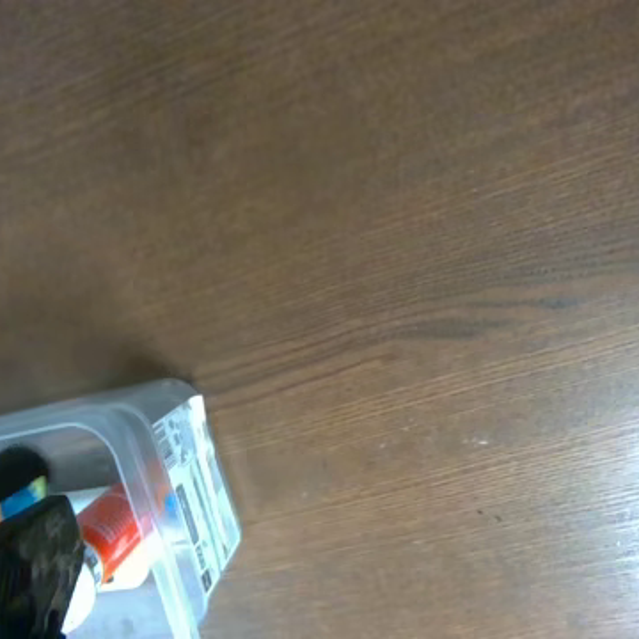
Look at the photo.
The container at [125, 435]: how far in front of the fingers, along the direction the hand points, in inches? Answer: ~4.9 inches
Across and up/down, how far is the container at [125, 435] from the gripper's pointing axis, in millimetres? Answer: left 97 millimetres, then down 73 millimetres
